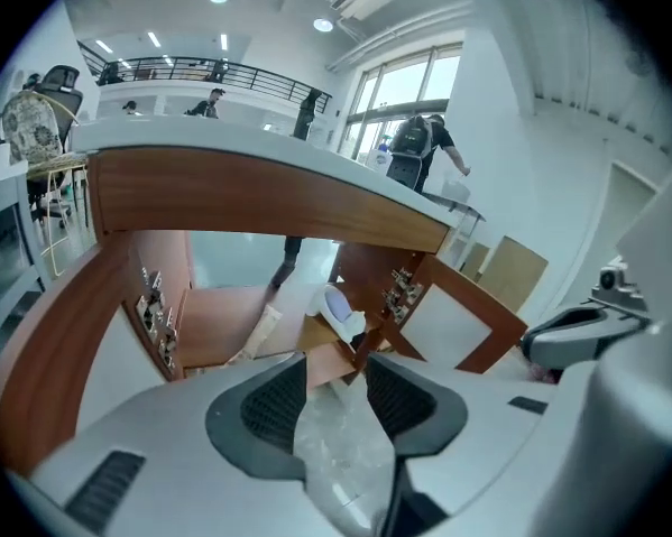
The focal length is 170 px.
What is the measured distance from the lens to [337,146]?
441.4cm

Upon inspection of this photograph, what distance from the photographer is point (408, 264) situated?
44.8 cm

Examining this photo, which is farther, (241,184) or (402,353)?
(402,353)

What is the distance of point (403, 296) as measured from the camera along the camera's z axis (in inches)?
17.22

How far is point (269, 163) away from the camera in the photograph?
13.4 centimetres

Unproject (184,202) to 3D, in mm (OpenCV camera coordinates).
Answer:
(-131, -58, 113)

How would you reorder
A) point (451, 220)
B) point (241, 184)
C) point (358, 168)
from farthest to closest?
point (451, 220) → point (358, 168) → point (241, 184)

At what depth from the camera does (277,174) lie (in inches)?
5.60

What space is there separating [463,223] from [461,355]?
6.357 feet

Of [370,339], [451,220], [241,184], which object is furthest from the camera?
[370,339]

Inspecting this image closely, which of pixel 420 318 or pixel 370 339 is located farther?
pixel 370 339

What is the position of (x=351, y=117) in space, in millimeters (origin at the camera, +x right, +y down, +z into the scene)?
(459, -4388, 3939)

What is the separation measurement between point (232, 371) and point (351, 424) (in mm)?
753

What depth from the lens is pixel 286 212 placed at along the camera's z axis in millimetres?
166

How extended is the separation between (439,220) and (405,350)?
1.155 ft

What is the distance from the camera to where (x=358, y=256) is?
0.628 metres

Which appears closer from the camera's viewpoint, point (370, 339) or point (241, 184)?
point (241, 184)

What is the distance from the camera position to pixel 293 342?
0.358 metres

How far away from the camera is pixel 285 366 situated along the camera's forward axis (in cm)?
8.5

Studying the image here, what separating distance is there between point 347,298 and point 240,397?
0.509 meters

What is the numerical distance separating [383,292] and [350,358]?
351mm

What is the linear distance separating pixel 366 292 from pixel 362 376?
0.469 m

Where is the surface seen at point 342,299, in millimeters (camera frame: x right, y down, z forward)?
(17, 82, 433)
